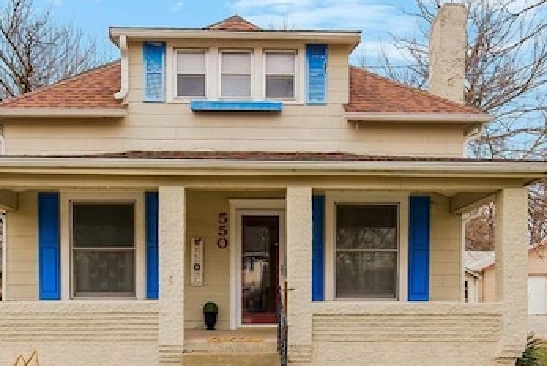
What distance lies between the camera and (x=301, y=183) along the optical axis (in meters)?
8.46

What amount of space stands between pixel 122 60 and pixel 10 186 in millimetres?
3165

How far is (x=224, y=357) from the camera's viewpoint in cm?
805

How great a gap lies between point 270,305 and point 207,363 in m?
2.27

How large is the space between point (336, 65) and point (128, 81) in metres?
3.62

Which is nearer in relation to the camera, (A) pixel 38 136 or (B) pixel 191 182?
(B) pixel 191 182

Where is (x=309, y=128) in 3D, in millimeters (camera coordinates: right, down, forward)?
(619, -930, 10321)

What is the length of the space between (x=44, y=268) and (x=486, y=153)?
1389 centimetres

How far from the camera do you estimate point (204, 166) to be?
8191 mm

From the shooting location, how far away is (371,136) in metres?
10.5

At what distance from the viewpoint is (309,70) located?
10380 millimetres

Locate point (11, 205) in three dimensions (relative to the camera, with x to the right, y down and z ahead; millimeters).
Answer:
(-4264, 374, 9382)

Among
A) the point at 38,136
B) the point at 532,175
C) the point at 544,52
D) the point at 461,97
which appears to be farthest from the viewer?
the point at 544,52

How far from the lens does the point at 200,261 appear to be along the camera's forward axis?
9870 mm

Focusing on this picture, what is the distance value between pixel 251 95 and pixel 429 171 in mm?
3488

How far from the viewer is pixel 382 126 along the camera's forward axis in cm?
1049

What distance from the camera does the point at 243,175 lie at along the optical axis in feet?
27.4

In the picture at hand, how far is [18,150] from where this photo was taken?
9971mm

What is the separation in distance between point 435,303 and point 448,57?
5939 millimetres

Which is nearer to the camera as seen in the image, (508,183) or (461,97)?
(508,183)

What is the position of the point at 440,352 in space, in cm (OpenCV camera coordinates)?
(243, 247, 854)

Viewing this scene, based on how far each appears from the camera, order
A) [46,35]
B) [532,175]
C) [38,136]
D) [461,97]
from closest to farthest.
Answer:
[532,175], [38,136], [461,97], [46,35]

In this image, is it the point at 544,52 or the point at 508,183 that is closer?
the point at 508,183
